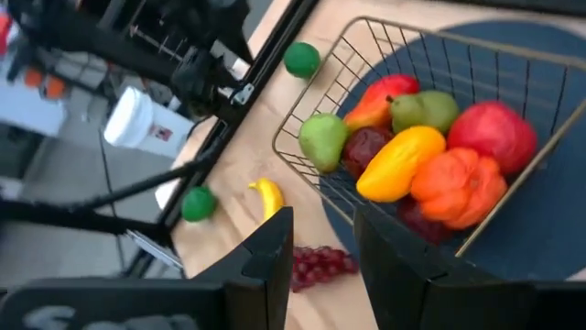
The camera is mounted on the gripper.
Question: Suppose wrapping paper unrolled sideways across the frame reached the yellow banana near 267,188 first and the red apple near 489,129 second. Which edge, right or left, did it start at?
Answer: left

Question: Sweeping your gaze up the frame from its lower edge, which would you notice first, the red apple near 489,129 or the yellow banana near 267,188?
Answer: the yellow banana

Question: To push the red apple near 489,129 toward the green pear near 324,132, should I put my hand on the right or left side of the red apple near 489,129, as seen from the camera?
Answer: right

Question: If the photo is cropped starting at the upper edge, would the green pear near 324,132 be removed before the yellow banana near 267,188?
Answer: yes

